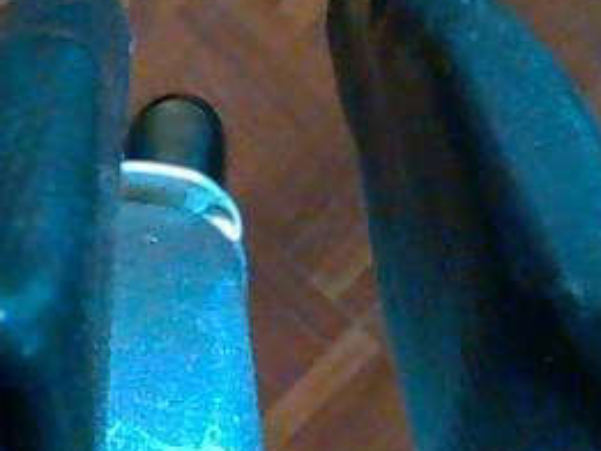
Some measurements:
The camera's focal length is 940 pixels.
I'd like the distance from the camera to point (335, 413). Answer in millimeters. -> Maybe 714 millimeters.
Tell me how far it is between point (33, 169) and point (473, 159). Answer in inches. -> ~1.2 inches
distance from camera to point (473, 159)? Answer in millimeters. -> Roughly 65 millimeters.
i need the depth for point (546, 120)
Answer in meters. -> Roughly 0.066 meters.
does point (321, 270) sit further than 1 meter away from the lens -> no
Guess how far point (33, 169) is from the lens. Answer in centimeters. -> 6.3 centimeters, roughly.
